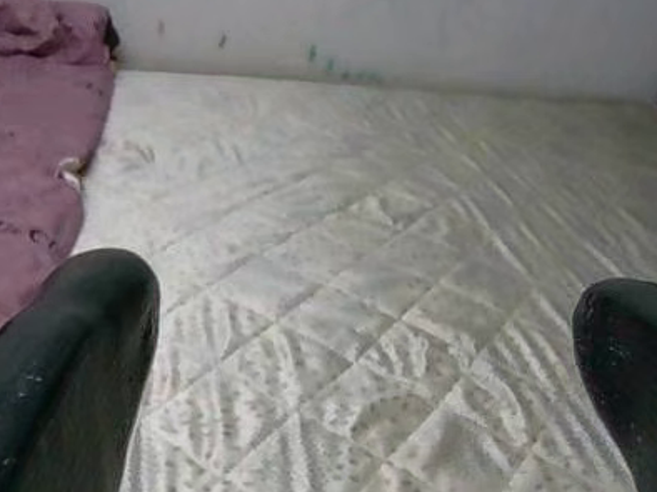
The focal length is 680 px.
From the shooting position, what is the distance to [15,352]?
0.069 meters

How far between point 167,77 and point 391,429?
0.923m

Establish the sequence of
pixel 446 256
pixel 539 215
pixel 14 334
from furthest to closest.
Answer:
pixel 539 215
pixel 446 256
pixel 14 334

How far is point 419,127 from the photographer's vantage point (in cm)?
126.7

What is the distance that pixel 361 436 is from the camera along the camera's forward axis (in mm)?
591

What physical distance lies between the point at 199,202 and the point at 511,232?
17.13 inches

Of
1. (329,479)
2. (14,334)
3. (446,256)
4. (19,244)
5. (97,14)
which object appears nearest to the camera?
(14,334)

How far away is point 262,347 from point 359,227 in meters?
0.286

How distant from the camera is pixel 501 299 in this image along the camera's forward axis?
80.3 cm

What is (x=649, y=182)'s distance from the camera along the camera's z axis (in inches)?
47.26

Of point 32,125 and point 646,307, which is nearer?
point 646,307

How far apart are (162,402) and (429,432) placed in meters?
0.239

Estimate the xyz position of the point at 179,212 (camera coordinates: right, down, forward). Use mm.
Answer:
(-194, -43, 876)

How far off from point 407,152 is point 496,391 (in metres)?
0.576

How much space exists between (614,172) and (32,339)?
127.5cm

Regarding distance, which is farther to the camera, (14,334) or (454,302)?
(454,302)

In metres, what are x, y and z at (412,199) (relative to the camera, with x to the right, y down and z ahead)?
(0.123, -0.069, 0.998)

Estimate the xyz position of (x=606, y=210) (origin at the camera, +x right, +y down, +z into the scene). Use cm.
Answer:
(43.8, -5.6, 106.6)

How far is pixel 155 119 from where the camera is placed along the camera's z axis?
3.679ft

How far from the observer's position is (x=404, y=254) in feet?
2.832

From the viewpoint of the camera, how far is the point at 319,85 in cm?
137.9

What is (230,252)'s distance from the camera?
81.5 centimetres

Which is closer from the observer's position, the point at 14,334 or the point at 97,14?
the point at 14,334
